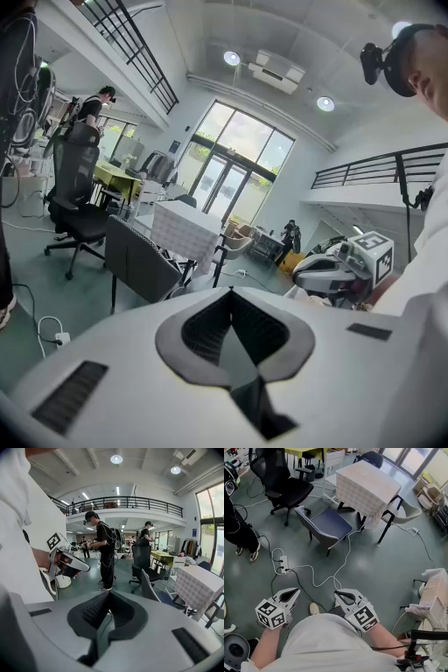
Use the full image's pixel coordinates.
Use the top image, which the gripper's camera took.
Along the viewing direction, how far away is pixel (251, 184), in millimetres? 4588 mm.
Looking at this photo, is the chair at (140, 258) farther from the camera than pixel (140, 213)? No.
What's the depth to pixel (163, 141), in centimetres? 426.2 cm.
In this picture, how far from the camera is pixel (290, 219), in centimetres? 444.8 cm.
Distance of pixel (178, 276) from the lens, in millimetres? 564 mm.
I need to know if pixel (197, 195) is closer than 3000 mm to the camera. No.
